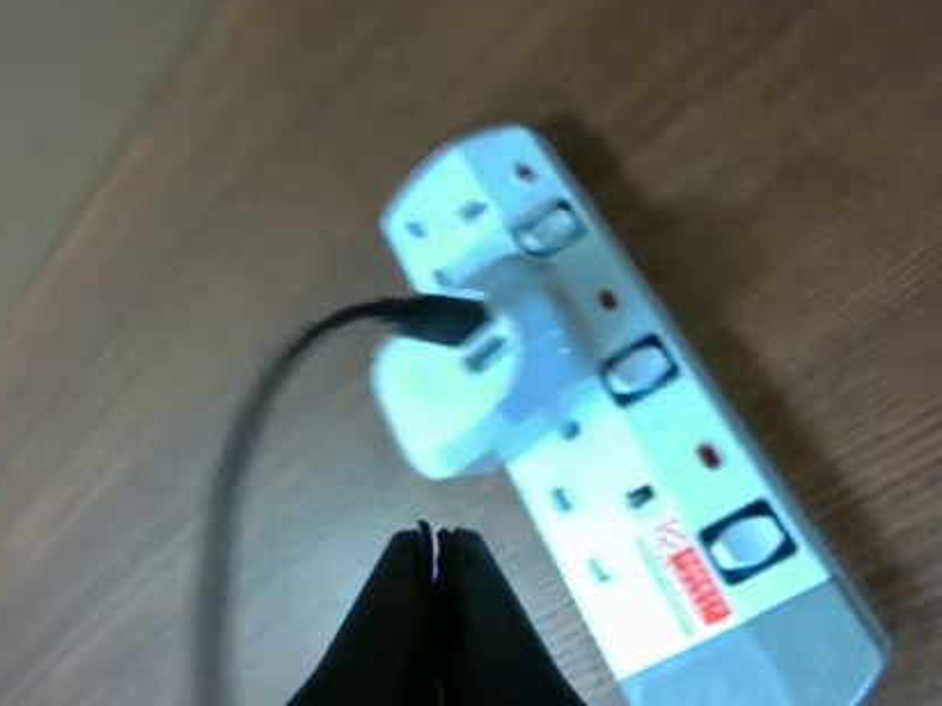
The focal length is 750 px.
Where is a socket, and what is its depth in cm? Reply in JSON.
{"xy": [677, 457], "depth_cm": 20.7}
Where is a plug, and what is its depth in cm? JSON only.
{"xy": [452, 383], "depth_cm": 21.2}
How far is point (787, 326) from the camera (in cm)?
21.3
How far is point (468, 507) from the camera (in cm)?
27.4
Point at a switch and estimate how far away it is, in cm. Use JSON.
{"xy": [631, 367], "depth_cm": 21.8}
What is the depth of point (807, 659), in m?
0.18
